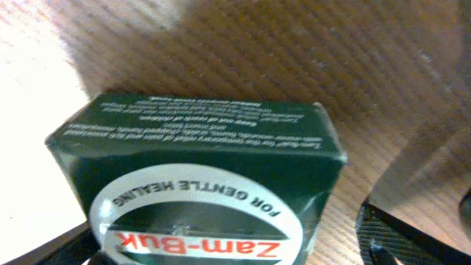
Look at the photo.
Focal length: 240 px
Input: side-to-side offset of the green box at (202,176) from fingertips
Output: 0.6 centimeters left.
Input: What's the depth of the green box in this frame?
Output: 5.0 centimeters.
